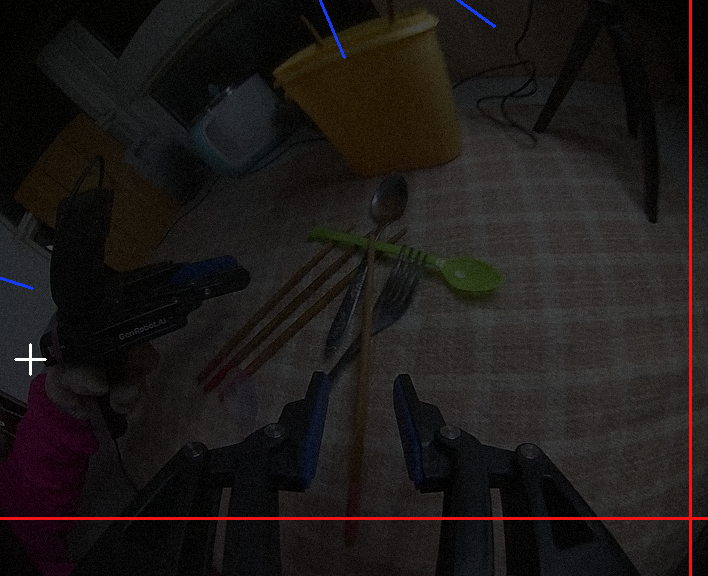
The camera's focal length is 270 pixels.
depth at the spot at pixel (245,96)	32.6 centimeters
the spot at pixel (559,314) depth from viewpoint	13.0 centimeters
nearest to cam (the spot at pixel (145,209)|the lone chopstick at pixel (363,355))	the lone chopstick at pixel (363,355)
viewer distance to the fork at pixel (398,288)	18.7 centimeters
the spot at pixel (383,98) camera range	16.2 centimeters
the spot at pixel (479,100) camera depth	23.9 centimeters
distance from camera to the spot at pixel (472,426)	13.0 centimeters
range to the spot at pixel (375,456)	14.7 centimeters
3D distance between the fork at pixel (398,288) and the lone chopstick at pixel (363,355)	5.2 centimeters
